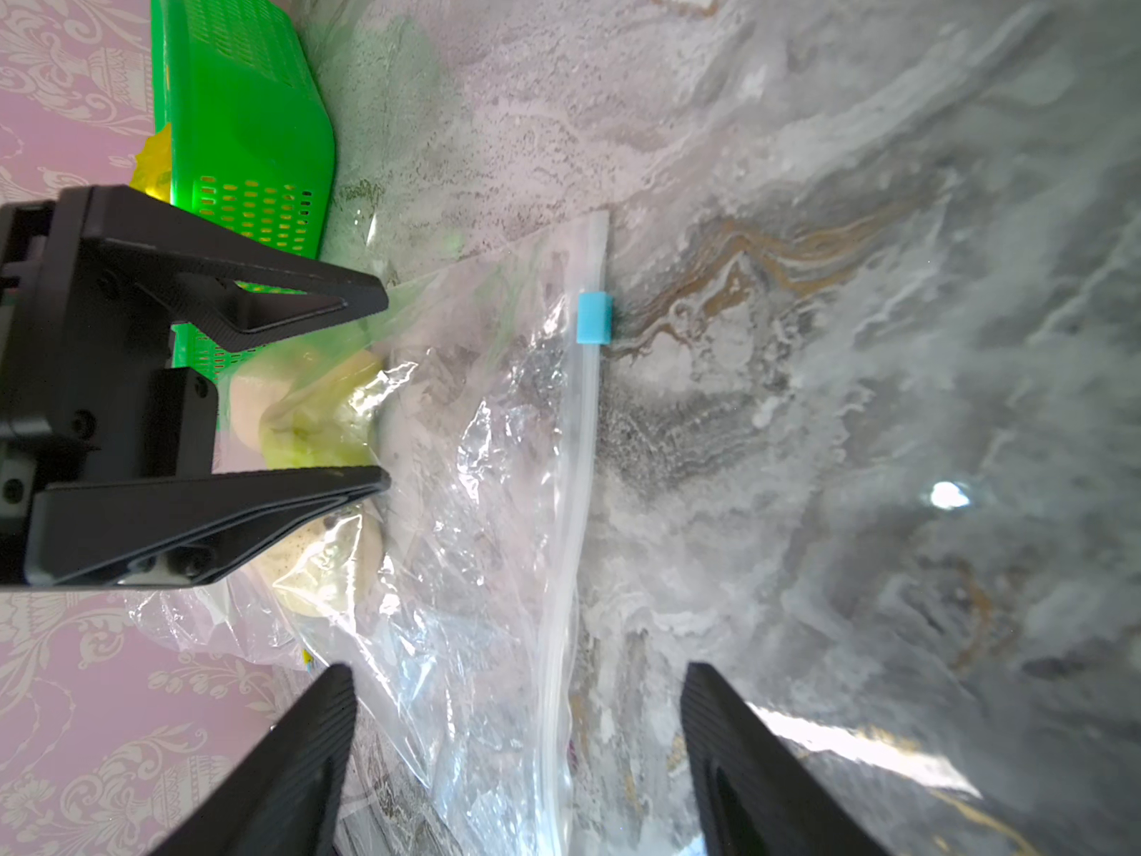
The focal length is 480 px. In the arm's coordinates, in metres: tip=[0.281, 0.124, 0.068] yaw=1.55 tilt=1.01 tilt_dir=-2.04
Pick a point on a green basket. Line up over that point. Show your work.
Green basket: at (252, 142)
Where the gripper would land: (698, 612)
Offset right in the picture ≈ -0.273 m
Offset up in the picture ≈ 0.190 m
Picture right, in the arm's axes = (cos(yaw), sin(yaw)) = (cos(1.55), sin(1.55)) = (0.021, 1.000)
Picture up, in the arm's axes = (-sin(yaw), cos(yaw)) = (-1.000, 0.021)
Move = offset right × picture right + offset up × picture up = -0.273 × (0.021, 1.000) + 0.190 × (-1.000, 0.021) = (-0.196, -0.269) m
Target = tip + move = (0.281, 0.124) + (-0.196, -0.269) = (0.085, -0.145) m
Distance to move = √((-0.196)² + (-0.269)²) = 0.333 m
Lined up already (within 0.02 m)? 0.333 ≥ 0.02, so no
